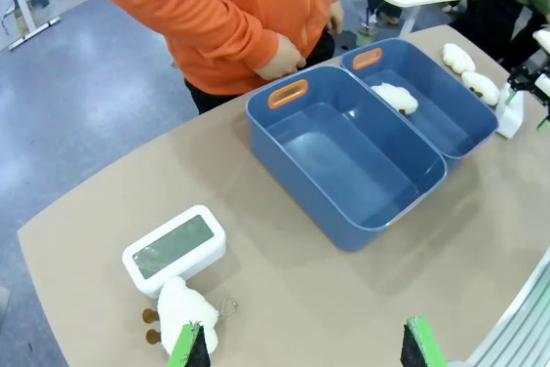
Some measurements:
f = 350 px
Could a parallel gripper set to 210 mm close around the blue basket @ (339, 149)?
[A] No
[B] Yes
[A] No
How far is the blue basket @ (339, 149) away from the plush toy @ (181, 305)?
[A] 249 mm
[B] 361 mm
[B] 361 mm
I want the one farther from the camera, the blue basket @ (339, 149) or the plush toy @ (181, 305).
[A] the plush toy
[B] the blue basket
[B] the blue basket
